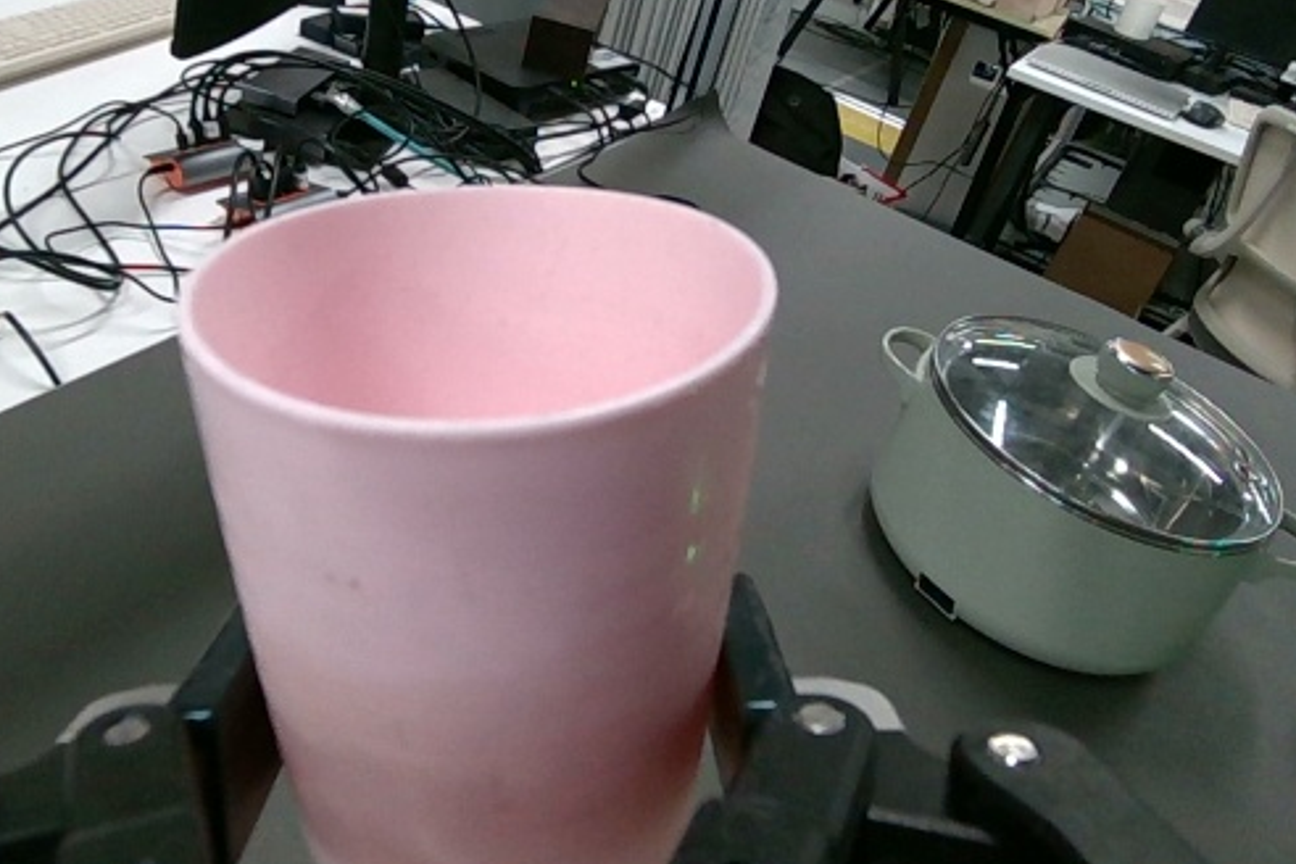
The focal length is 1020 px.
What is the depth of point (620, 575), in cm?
9.6
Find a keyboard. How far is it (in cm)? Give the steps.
Location: (1078, 67)
Edges: (1037, 51), (1182, 107)
Size in pixels = √((1182 − 1037)² + (107 − 51)²) = 155 px
Real size ≈ 31.2 cm
Distance = focal length × real size / size in pixels = 1020 × 31.2 / 155 = 205.3 cm
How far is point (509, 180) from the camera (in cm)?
109.9
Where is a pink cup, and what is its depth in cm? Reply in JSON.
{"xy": [475, 401], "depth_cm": 15.1}
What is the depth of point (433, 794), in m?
0.108
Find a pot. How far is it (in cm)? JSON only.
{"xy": [1068, 496], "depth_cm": 61.5}
